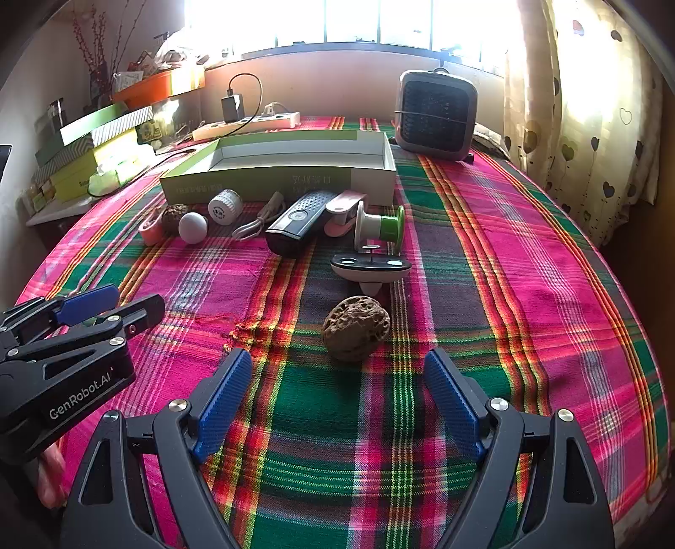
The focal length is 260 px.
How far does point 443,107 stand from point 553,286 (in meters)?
0.270

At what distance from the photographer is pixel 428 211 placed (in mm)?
217

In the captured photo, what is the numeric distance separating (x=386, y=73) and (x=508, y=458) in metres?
0.743

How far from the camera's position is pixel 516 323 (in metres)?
0.130

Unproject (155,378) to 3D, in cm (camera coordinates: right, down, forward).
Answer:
(-9.7, 5.1, 10.9)

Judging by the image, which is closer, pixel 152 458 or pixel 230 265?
pixel 152 458

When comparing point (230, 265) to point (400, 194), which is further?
point (400, 194)

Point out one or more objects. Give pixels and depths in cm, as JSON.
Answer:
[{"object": "plaid cloth", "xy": [527, 296], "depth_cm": 14.5}, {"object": "open green box", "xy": [270, 178], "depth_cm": 20.9}]

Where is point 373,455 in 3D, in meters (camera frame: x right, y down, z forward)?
(0.015, 0.070, 0.088)

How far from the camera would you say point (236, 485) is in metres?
0.077

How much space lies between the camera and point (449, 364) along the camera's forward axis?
0.303 feet

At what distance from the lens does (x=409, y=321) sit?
13.7cm

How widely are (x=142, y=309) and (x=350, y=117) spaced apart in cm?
63.0

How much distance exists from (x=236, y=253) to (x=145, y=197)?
231 millimetres

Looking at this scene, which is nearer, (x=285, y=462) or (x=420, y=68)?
(x=285, y=462)

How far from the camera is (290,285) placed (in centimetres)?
15.6

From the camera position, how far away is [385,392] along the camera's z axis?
0.356 ft

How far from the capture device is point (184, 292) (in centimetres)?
15.2
